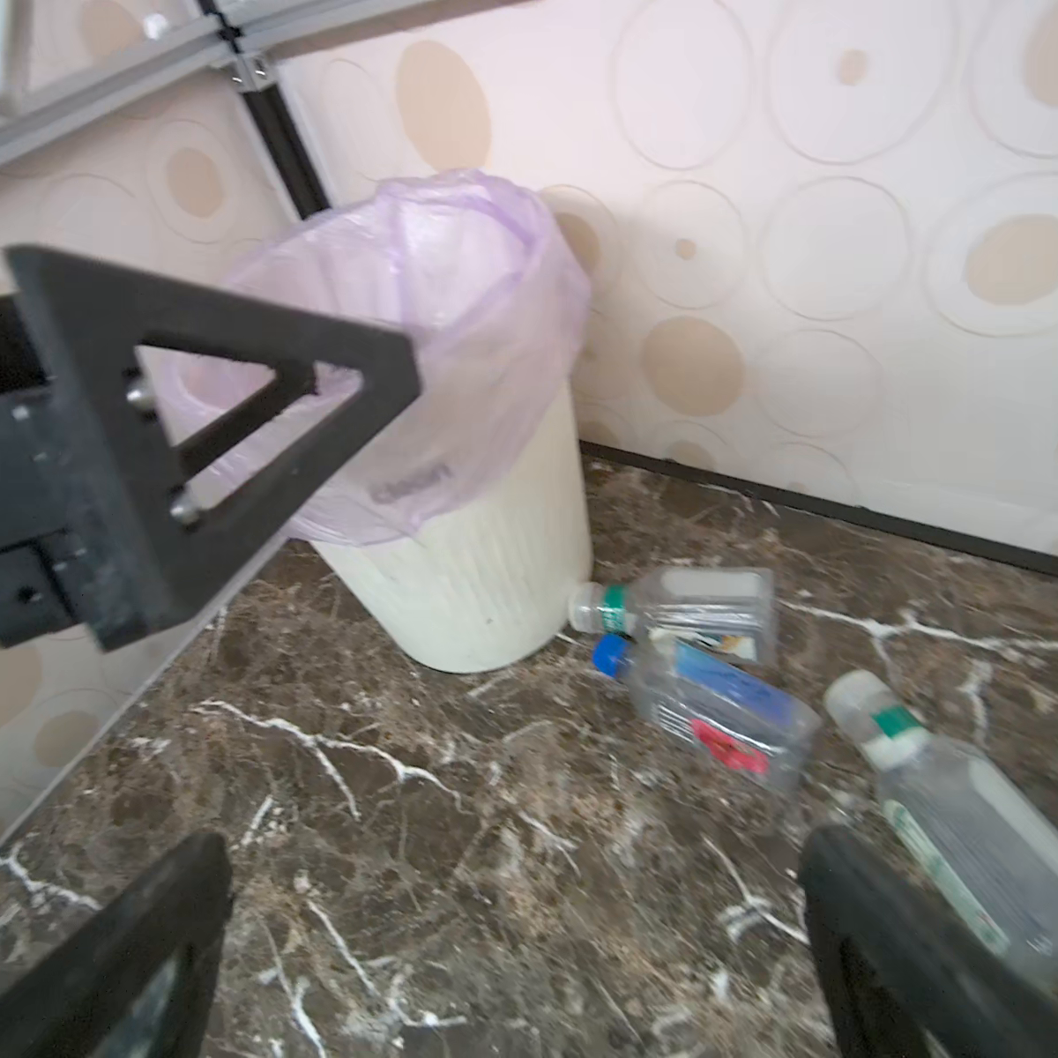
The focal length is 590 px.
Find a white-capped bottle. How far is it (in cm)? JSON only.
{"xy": [1041, 909], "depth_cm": 29.1}
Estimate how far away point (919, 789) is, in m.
0.344
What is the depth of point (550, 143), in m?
0.501
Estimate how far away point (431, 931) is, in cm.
40.9
